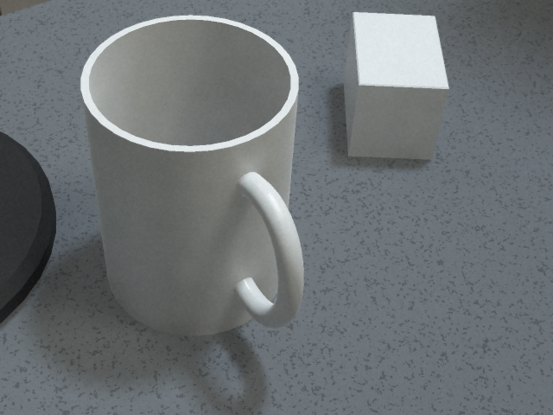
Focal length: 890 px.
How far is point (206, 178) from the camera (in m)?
0.322
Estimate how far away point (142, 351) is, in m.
0.385
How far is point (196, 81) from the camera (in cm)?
39.0
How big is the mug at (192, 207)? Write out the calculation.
Real size: about 13.8 cm
Edges: (188, 15), (196, 336)
Apparent size = sqrt((196 - 188)^2 + (336 - 15)^2) = 321 px
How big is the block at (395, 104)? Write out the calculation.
Real size: about 7.9 cm
Edges: (393, 158), (399, 14)
Apparent size = sqrt((399 - 393)^2 + (158 - 14)^2) = 144 px
